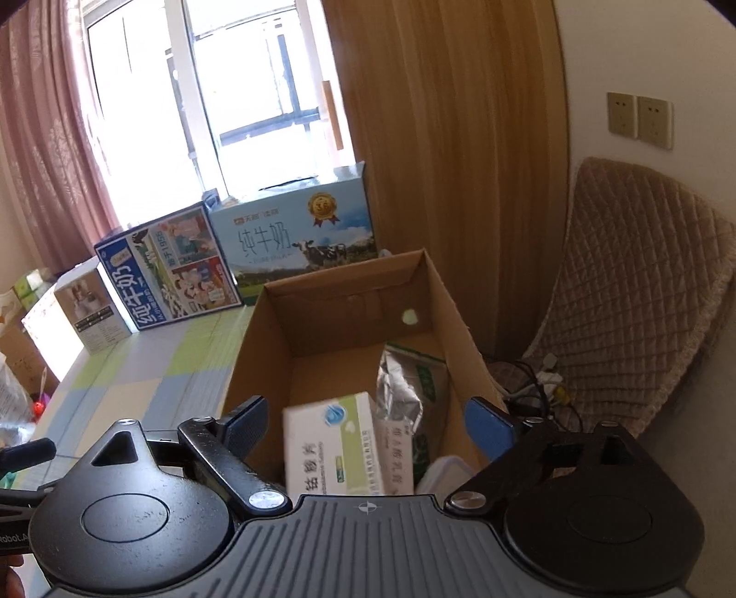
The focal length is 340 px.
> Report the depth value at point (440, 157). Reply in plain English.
Maybe 631 mm.
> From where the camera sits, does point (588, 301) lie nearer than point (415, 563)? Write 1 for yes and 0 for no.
0
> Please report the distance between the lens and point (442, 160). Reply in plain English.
It's roughly 636 mm from the lens.
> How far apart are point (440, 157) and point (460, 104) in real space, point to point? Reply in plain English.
Best guess: 120 mm.
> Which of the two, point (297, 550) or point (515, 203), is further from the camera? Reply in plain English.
It's point (515, 203).
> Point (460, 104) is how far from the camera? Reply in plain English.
I'd say 569 mm.
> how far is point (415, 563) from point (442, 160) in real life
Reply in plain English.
About 707 mm, straight-line.
